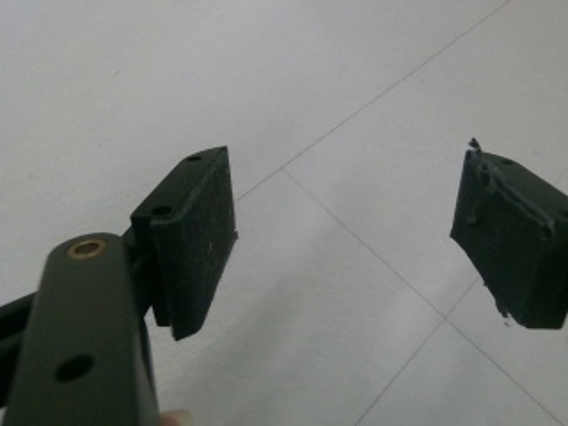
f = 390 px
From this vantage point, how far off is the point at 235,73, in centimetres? 20.2 centimetres.
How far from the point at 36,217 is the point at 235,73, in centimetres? 11.2 centimetres.
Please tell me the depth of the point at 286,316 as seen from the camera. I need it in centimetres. 14.1 centimetres.
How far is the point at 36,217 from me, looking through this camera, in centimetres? 16.2 centimetres.
